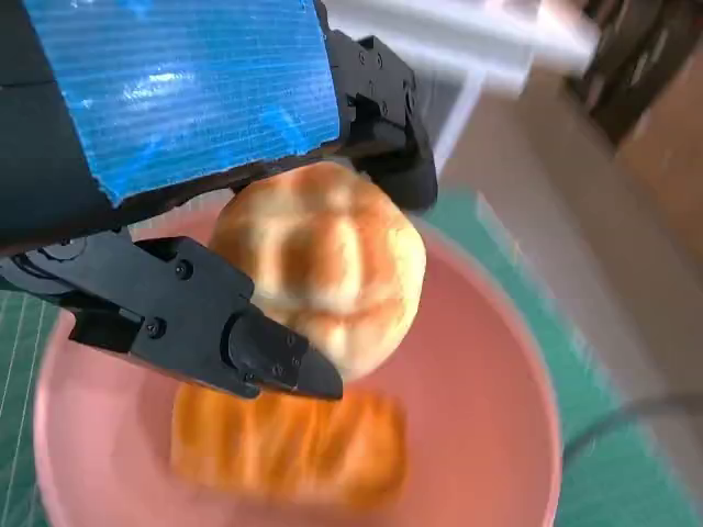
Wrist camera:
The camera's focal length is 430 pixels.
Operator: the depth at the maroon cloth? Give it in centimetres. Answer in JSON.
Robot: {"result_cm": null}
